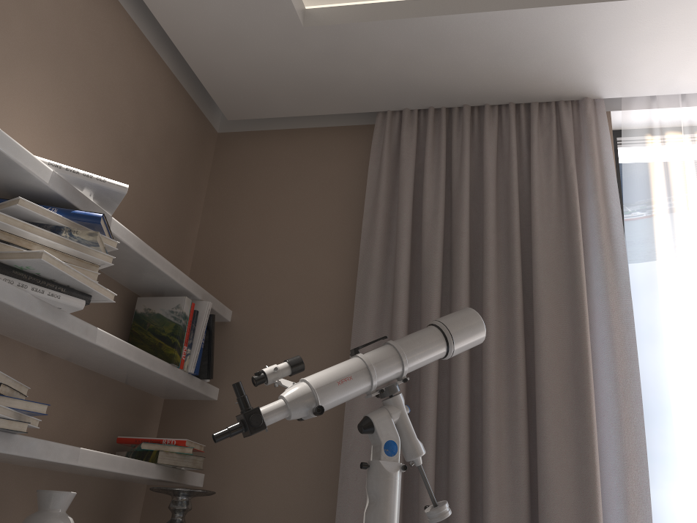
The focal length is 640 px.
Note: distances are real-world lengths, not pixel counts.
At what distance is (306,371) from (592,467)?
113cm

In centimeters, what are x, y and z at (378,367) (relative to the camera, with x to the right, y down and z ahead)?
(8, 28, 169)

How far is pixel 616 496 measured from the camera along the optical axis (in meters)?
1.98

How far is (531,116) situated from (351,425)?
4.84ft

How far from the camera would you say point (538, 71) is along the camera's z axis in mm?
2524

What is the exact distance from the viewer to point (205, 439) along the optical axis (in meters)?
2.58

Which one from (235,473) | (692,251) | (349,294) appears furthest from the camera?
(349,294)

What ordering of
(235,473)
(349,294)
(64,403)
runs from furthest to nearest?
(349,294)
(235,473)
(64,403)

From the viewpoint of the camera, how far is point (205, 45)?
103 inches

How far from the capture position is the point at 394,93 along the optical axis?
2.76 m

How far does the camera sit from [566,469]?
2.02 metres

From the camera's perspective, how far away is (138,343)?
2.36 meters

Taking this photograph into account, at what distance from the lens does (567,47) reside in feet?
7.82

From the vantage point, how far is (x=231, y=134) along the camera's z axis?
10.4ft

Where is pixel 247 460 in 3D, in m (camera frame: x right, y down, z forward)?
(-0.38, 0.76, 2.51)

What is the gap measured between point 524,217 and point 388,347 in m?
1.08

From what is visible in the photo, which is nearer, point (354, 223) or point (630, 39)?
point (630, 39)

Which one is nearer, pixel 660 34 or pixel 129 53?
pixel 660 34

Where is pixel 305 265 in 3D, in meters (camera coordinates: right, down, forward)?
(-0.18, 0.02, 2.78)

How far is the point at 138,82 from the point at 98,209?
0.82 meters

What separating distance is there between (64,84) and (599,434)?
211 cm

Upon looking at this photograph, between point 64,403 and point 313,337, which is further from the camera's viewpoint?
point 313,337

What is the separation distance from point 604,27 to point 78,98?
6.07 feet
